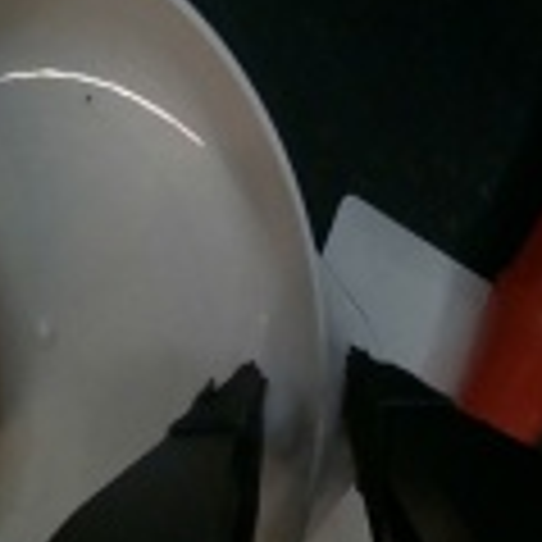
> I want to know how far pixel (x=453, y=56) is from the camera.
about 16.6 centimeters
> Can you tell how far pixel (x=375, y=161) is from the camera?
about 16.8 centimeters
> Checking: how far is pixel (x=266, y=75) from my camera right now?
about 16.6 centimeters
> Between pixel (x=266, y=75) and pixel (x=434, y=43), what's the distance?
about 3.9 centimeters
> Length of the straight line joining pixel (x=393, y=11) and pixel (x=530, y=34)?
about 3.2 centimeters
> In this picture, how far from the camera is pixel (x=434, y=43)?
about 16.6 centimeters
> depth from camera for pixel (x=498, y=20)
about 16.5 centimeters
